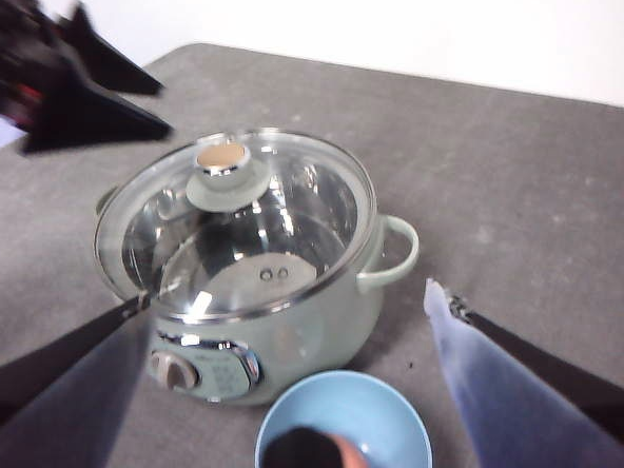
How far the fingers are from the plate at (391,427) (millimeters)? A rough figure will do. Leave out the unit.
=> 278
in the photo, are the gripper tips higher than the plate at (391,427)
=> yes
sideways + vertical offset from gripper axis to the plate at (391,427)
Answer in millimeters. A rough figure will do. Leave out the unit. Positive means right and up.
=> 74, -212
